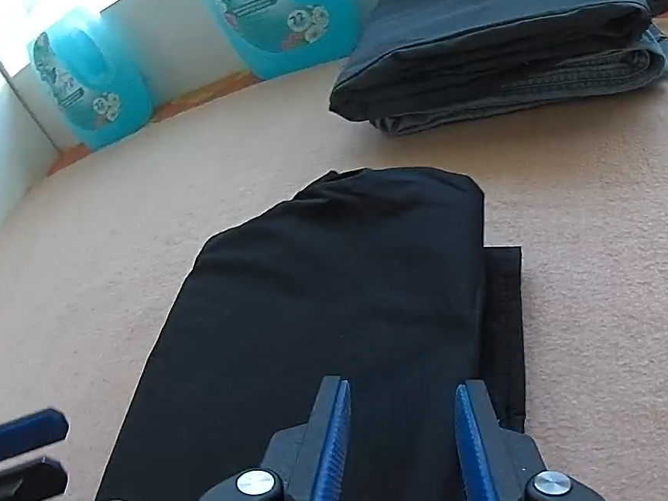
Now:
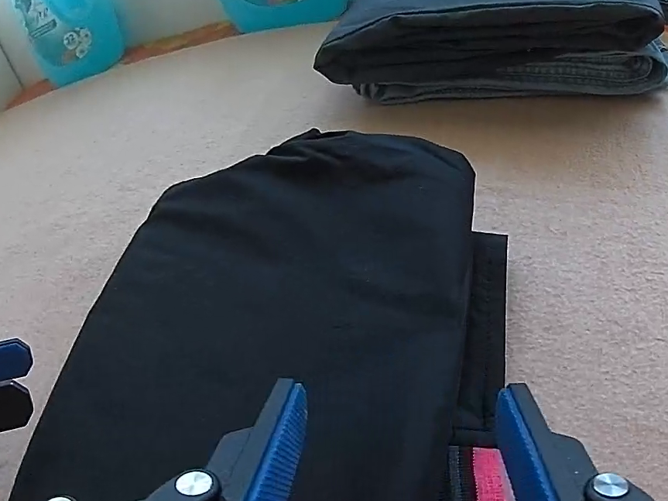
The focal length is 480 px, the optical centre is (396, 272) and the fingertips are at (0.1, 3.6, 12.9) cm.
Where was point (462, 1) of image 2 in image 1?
[456, 26]
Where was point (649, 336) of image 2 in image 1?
[664, 325]
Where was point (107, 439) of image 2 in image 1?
[171, 467]
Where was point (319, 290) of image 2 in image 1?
[346, 319]
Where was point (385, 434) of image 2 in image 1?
[411, 440]
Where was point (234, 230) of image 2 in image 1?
[268, 273]
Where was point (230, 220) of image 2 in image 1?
[263, 264]
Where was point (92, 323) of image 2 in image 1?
[151, 368]
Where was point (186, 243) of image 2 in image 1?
[227, 289]
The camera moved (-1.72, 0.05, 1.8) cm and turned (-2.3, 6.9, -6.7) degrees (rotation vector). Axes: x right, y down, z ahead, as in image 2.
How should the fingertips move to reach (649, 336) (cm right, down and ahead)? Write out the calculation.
Match in image 1: (664, 325)
Lens distortion: large, but it mostly cancels out here
Corrected for the turn = (664, 325) rotated by (2.3, -6.9, 6.7) degrees = (585, 329)
Shift in x = 585 - 649 = -64 px
Pixels from centre = 585 - 396 = 189 px
Depth = (focal length * move right - pixels from centre * move ahead) / shift = (480 * (-1.72) - 189 * 1.8) / (-64) = (-825.6 - 340.2) / (-64) = -1165.8 / (-64) = 18.2 cm
Right of the camera ~ 10.7 cm
Down from the camera ~ 2.7 cm
Offset = (right, down, depth) - fingertips = (10.7, 2.7, 18.2) - (0.1, 3.6, 12.9) = (10.6, -0.9, 5.3) cm
Between the fingers? no
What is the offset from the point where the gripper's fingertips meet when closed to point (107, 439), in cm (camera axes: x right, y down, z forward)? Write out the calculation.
Match in image 1: (171, 467)
Lens distortion: too large to triangulate
Estimated depth ~ 15.3 cm
Right of the camera ~ -11.3 cm
Down from the camera ~ 6.5 cm
Offset = (right, down, depth) - fingertips = (-11.3, 6.5, 15.3) - (0.1, 3.6, 12.9) = (-11.4, 2.9, 2.4) cm
Between the fingers? no
